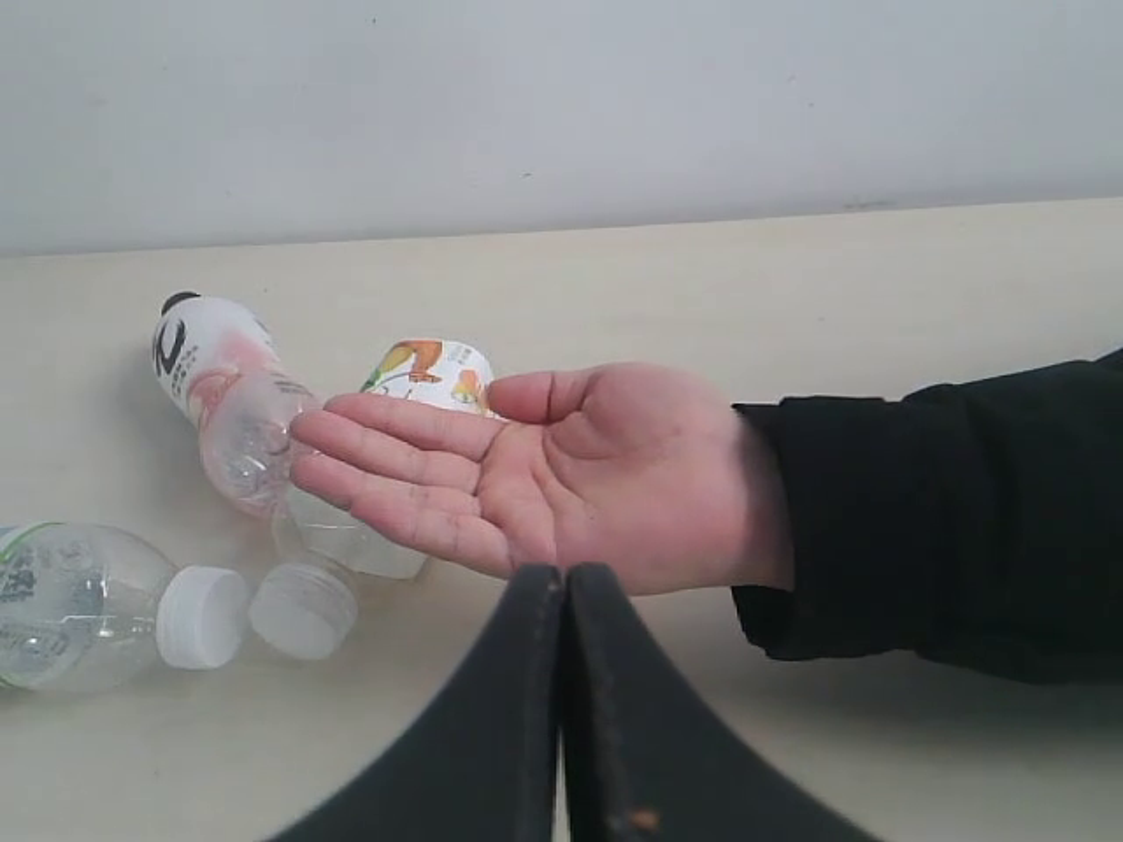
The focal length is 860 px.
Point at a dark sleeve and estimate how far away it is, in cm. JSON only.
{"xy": [957, 509], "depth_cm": 24.1}
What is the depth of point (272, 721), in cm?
35.5
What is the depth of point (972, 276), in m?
0.556
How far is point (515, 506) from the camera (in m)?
0.267
